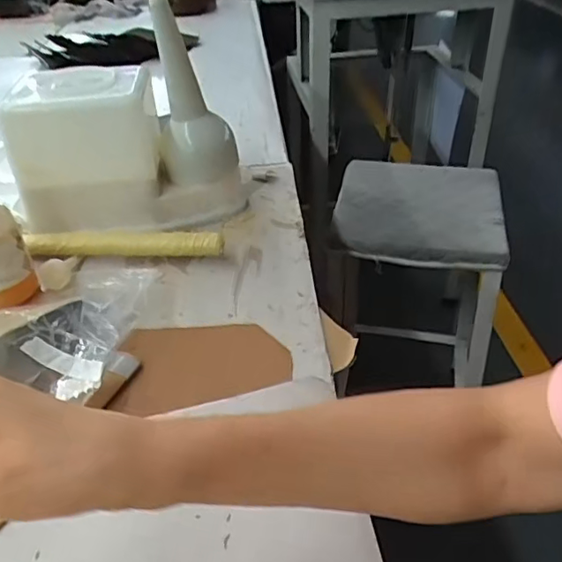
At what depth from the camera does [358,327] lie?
57.22 inches

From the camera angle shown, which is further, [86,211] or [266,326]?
[86,211]

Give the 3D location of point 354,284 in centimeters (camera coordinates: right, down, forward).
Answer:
(13.9, 0.7, 108.5)

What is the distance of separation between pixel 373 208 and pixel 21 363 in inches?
27.74

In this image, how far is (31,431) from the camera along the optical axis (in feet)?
0.769

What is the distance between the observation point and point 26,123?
59.1 centimetres

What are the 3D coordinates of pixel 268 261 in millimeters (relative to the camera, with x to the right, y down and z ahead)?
(-14, -21, 623)

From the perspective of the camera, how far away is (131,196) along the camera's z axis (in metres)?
0.645

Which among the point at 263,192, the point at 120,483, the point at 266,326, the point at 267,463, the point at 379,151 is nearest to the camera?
the point at 120,483

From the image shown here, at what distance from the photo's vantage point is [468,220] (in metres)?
1.043

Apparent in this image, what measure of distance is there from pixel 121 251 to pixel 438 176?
82.6 centimetres

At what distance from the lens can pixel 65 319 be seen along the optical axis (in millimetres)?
499

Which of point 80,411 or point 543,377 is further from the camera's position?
point 543,377

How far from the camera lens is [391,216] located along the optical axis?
1014 mm

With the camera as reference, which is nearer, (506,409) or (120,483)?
(120,483)

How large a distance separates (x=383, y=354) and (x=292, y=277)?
95.6 cm

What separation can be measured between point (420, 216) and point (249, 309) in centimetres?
57.4

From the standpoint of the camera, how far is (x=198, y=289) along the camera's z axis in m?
0.587

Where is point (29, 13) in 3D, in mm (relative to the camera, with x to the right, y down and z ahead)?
(-809, -860, 1828)

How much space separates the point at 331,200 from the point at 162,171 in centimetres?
144.1

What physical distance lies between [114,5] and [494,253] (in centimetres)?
152.5

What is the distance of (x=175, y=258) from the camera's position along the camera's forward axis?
0.613 m

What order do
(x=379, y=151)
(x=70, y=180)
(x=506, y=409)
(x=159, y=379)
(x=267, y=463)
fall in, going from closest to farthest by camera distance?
(x=267, y=463), (x=506, y=409), (x=159, y=379), (x=70, y=180), (x=379, y=151)
